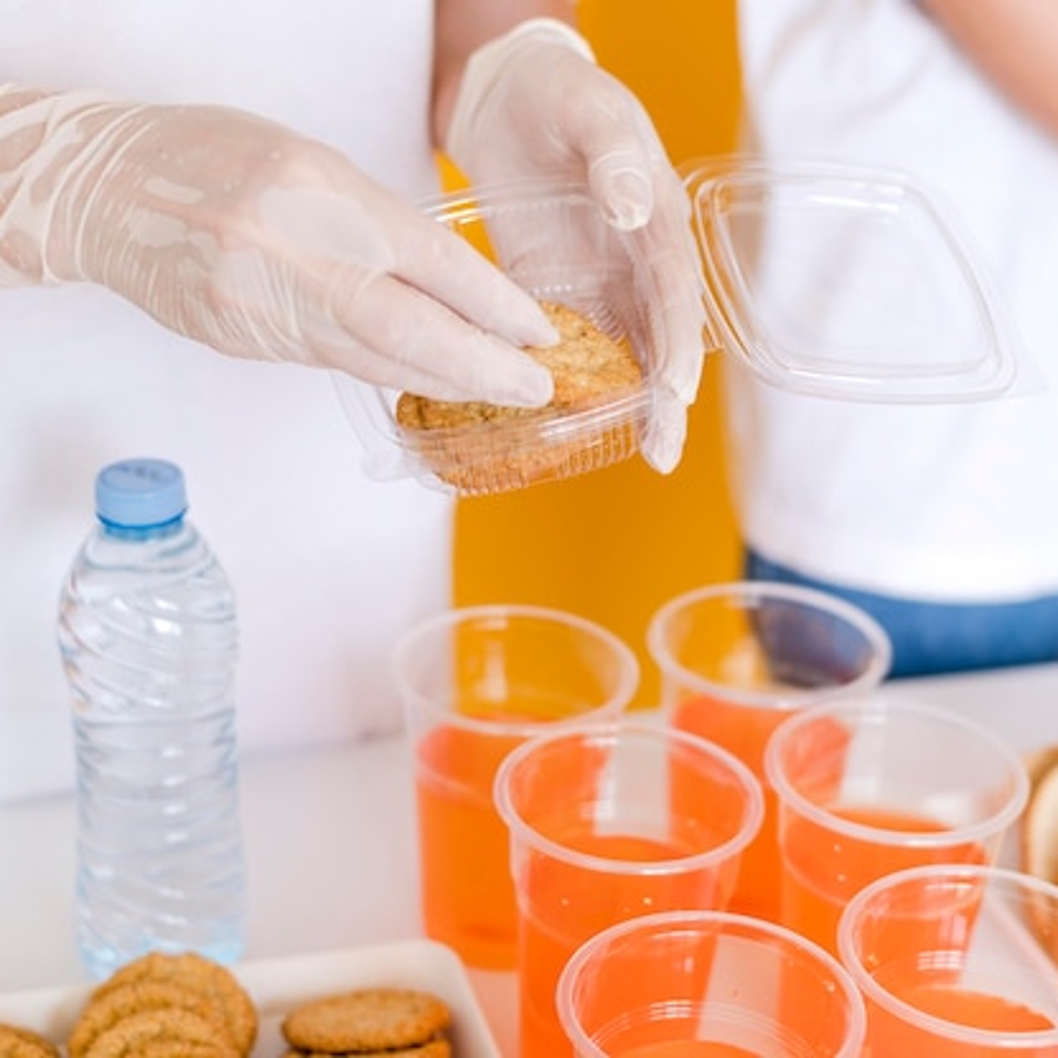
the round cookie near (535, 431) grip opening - 0.075 meters
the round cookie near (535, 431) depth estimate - 0.901 meters
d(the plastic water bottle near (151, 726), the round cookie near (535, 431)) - 0.192 meters
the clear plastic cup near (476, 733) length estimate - 0.122 meters
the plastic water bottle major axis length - 0.171 meters
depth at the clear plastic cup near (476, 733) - 0.945 meters
